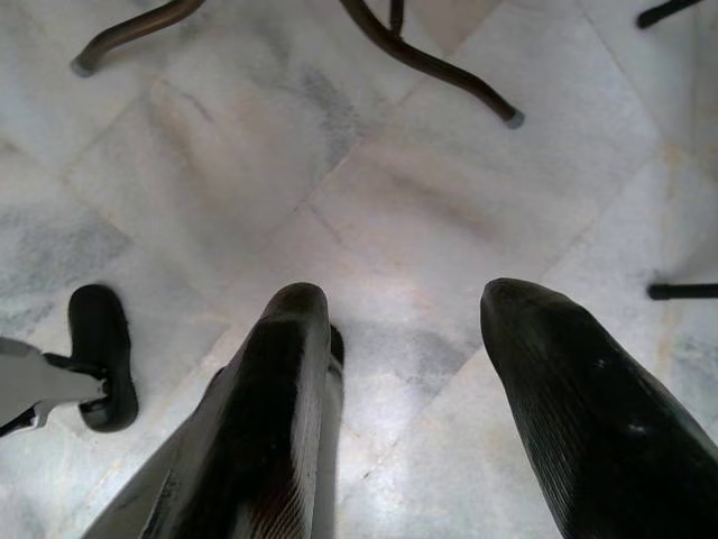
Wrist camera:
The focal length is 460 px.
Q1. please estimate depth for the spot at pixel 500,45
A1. It's 683 millimetres away.

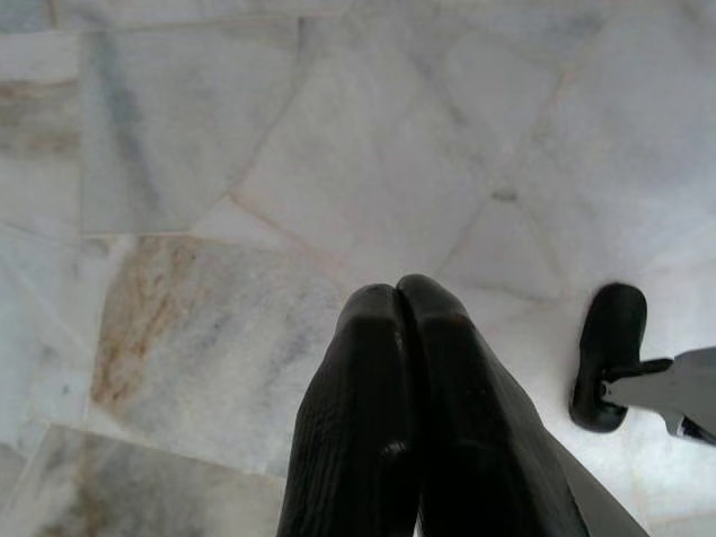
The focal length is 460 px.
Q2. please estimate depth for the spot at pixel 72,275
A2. It's 716 millimetres away.

